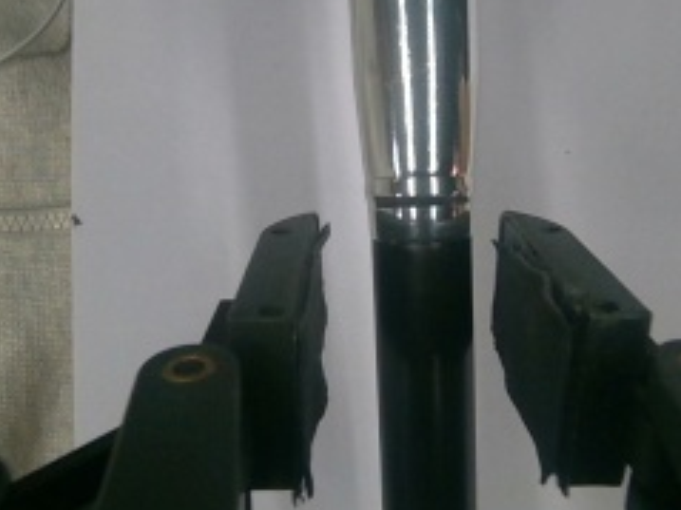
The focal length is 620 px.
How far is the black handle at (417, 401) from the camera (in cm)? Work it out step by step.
Actual size ≈ 1.2 cm
Endpoints: (381, 403), (472, 400)
Size in the image = √((472 - 381)² + (403 - 400)²) = 91 px
Depth = focal length × actual size / size in the image = 620 × 1.2 / 91 = 8.2 cm
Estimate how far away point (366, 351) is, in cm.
17.0
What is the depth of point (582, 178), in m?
0.17
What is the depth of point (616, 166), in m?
0.17
